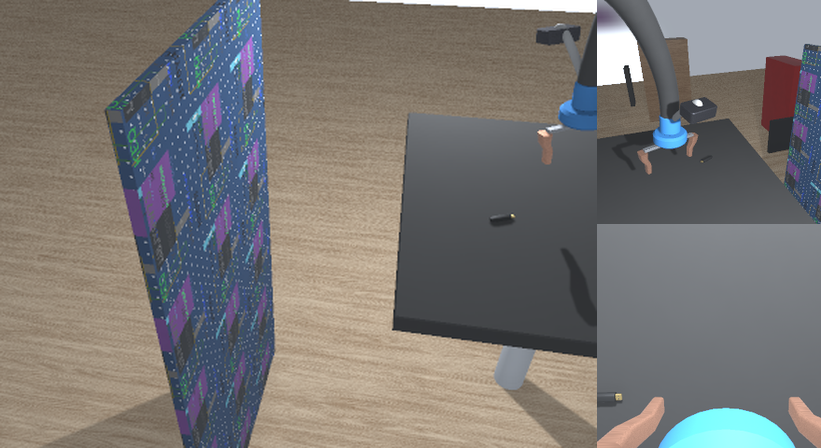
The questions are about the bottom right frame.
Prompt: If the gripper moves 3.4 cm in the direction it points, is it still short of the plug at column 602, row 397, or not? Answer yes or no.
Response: yes

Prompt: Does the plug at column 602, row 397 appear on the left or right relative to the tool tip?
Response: left

